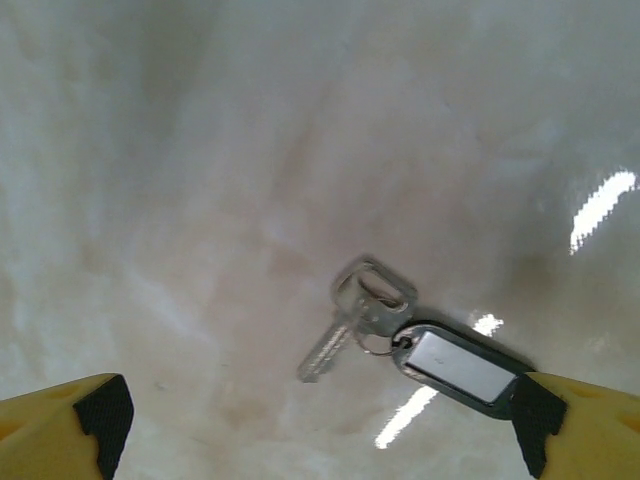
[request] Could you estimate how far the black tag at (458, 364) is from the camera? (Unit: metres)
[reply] About 0.122 m
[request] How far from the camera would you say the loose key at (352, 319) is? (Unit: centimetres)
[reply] About 12.8 cm
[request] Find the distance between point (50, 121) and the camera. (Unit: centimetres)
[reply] About 13.4 cm
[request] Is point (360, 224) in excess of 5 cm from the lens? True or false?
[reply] True
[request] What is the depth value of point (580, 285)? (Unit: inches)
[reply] About 4.2 in
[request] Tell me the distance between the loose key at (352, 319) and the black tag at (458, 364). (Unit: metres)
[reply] About 0.036 m
